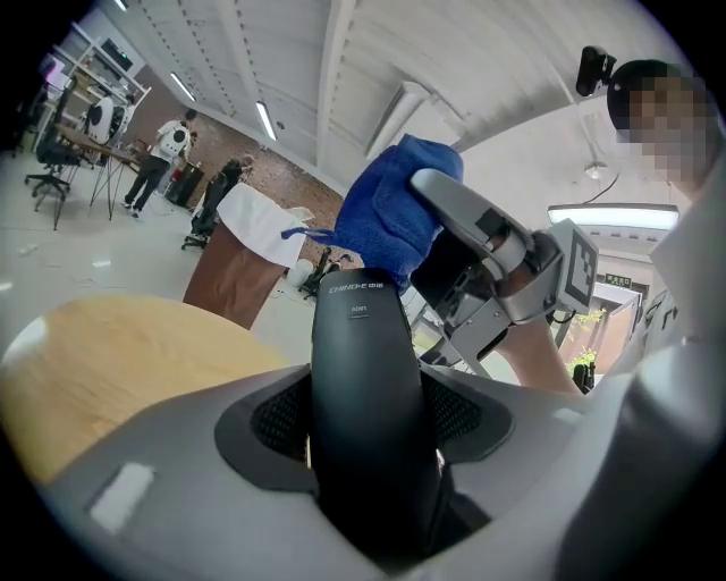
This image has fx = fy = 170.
Is the black phone handset at column 366, row 397 less than 140 mm away from where the picture was taken? Reply YES or NO.
Answer: YES.
Say the depth of the surface at column 231, row 335.
Answer: Approx. 351 mm.
is the surface at column 246, row 143 nearer to camera compared to the cloth at column 386, row 221
Reply YES or NO.
Answer: NO.
What is the distance between the camera and the surface at column 357, row 236?
Answer: Approx. 121 mm.
What's the as-the-crow-flies distance from the surface at column 231, row 335 to the cloth at column 386, row 221?
Answer: Approx. 451 mm.
For this image, is the camera closer to the surface at column 423, row 409 or not, when compared with the surface at column 248, row 353? Reply YES or NO.
Answer: YES.
